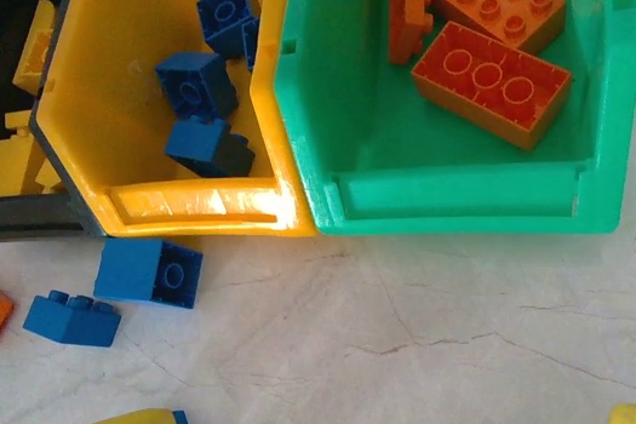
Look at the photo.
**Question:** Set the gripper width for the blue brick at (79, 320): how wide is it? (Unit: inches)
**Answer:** About 1.0 inches.

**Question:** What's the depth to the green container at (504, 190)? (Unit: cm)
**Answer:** 17.6 centimeters, roughly.

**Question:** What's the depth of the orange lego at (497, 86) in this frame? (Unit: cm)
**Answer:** It's 20.6 centimeters away.

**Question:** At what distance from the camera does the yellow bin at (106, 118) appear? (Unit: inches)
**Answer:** Close to 9.2 inches.

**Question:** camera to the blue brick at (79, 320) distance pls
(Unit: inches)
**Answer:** Its depth is about 9.8 inches.

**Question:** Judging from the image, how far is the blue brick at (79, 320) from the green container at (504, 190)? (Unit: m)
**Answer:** Straight line: 0.226 meters.

